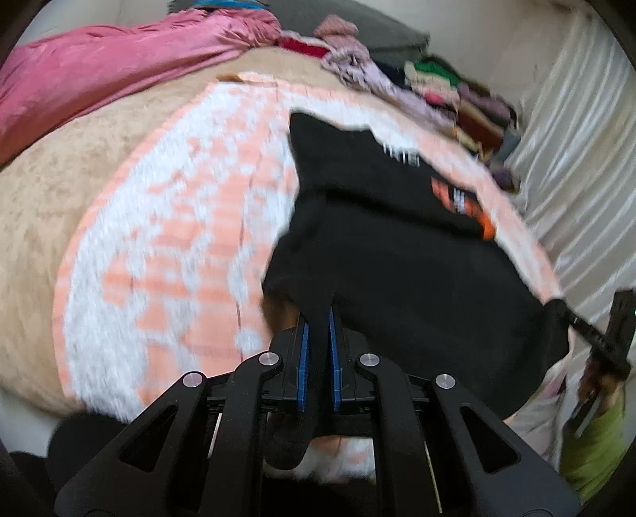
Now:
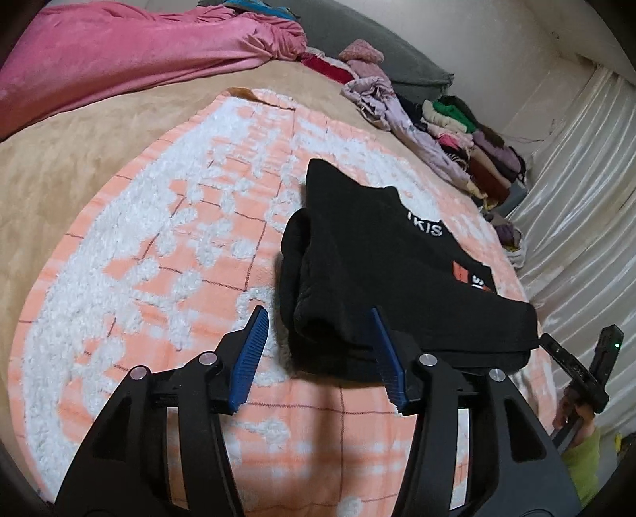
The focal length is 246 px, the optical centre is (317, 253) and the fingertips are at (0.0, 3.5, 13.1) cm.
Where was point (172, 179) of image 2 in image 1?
[188, 137]
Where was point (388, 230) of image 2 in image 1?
[365, 163]
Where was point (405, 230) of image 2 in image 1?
[382, 162]
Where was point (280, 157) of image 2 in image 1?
[268, 117]
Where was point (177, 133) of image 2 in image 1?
[184, 111]
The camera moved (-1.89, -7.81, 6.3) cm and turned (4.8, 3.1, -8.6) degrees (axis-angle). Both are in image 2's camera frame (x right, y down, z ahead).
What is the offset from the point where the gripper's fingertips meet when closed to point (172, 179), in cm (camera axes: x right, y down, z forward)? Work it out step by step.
Match in image 1: (188, 137)
Lens distortion: too large to triangulate
Estimated depth ≈ 19.2 cm
Right of the camera ≈ -13.5 cm
Down from the camera ≈ -6.9 cm
From the fingertips = (right, down, depth) - fingertips = (-13.5, -6.9, 19.2) - (0.0, 3.5, 13.1) = (-13.5, -10.4, 6.1) cm
Is that point where the fingertips would close? no
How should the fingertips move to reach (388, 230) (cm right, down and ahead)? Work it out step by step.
Match in image 1: (365, 163)
Lens distortion: too large to triangulate
Estimated depth ≈ 25.8 cm
Right of the camera ≈ 7.6 cm
Down from the camera ≈ -2.5 cm
From the fingertips = (right, down, depth) - fingertips = (7.6, -2.5, 25.8) - (0.0, 3.5, 13.1) = (7.6, -6.0, 12.7) cm
Is that point where the fingertips would close? no
